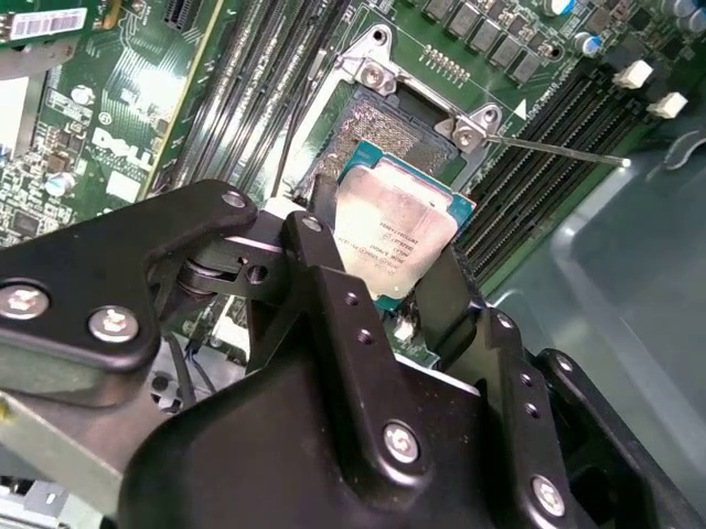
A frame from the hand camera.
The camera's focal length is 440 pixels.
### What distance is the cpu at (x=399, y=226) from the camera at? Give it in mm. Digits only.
151

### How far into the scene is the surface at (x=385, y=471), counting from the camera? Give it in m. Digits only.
0.059

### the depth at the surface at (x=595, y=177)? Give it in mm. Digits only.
196

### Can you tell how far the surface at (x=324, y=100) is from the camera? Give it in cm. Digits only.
17.9

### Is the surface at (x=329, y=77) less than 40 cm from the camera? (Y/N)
Y

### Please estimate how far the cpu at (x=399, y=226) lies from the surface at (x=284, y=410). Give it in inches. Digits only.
3.7

